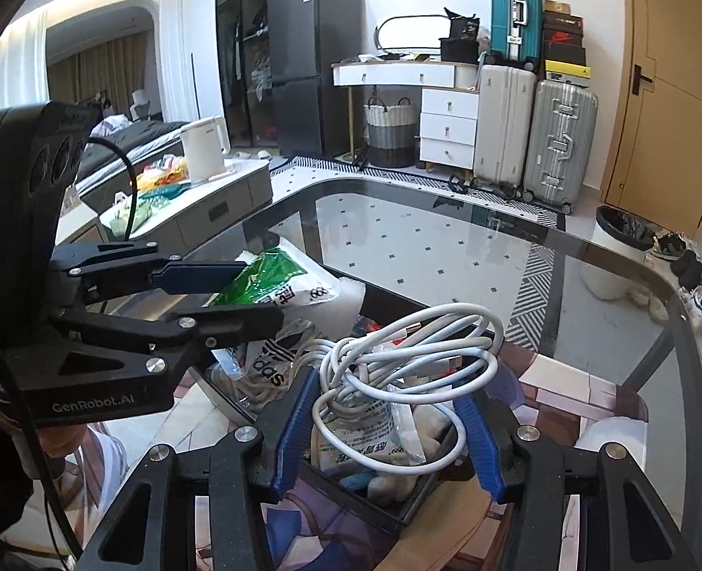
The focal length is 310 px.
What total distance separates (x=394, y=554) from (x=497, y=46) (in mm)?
1916

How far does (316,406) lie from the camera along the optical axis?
104mm

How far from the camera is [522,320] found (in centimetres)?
28.4

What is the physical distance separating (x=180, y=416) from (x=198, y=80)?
3.392 m

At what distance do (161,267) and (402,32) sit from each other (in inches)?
92.00

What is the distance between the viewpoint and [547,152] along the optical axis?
1.290 metres

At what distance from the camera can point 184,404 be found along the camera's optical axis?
8.54 inches

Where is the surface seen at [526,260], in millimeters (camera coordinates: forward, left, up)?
(370, -235, 36)

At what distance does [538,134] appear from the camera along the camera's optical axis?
1.279 meters

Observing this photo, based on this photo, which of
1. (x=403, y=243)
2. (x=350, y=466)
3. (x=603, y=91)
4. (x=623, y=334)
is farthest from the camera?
(x=603, y=91)

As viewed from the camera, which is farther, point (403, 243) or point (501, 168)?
point (501, 168)

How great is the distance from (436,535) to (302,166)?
2260 millimetres

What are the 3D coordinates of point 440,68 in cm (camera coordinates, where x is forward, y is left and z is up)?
(138.0, -45.7, 123.0)

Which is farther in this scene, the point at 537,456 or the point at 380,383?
the point at 380,383

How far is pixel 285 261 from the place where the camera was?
16.7cm

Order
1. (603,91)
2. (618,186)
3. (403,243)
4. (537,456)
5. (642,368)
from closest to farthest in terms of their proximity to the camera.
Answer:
(537,456) < (642,368) < (403,243) < (603,91) < (618,186)

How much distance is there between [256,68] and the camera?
2065mm

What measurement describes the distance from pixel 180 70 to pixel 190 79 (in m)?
0.215

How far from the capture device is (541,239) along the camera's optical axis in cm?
40.2

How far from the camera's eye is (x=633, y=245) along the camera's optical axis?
675mm

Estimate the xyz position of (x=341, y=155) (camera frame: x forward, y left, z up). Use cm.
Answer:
(221.0, 9.1, 98.0)

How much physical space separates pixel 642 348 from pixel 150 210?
1.172 m

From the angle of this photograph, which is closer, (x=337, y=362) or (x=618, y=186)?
(x=337, y=362)
